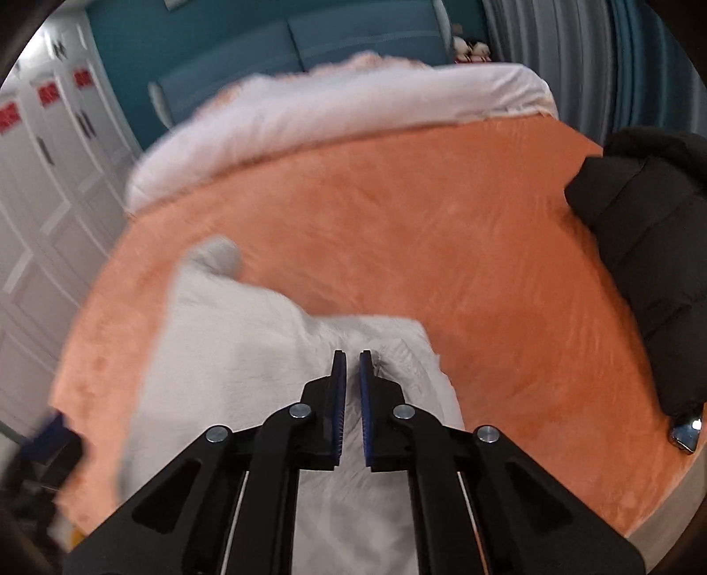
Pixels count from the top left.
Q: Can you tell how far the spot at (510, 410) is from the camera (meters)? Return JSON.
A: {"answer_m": 0.203}
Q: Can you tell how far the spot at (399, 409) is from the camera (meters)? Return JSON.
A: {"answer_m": 0.078}
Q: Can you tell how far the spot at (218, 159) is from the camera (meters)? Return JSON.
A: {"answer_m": 0.741}
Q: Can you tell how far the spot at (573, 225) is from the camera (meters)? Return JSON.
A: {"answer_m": 0.328}
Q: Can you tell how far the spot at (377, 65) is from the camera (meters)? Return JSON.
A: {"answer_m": 0.994}
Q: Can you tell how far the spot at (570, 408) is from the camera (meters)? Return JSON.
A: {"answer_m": 0.181}
